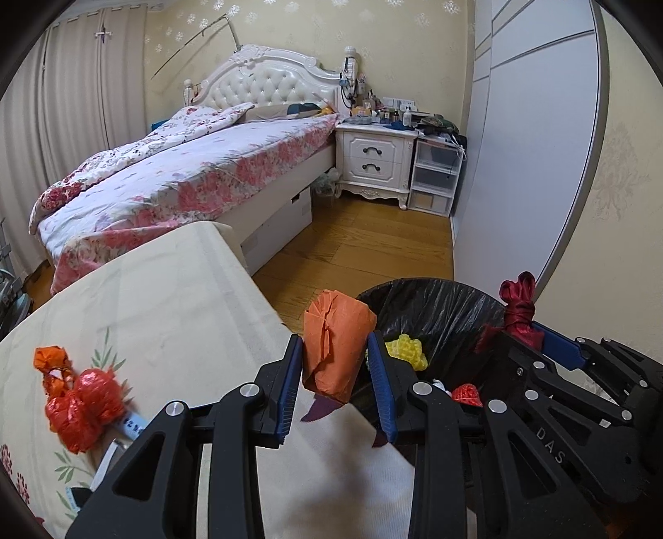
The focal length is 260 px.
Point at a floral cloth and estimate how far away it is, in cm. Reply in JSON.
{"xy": [197, 180], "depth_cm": 65.0}
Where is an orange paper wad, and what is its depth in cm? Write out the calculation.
Pixel: (339, 322)
Edges: (314, 392), (348, 296)
Apparent span = sqrt((348 - 314)^2 + (392 - 296)^2) = 102 px
True span: about 5.0 cm
Depth = focal length * true span / apparent span = 260 * 5.0 / 102 = 12.7 cm
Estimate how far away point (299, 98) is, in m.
1.693
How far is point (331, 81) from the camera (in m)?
1.554
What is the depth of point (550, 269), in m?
0.328
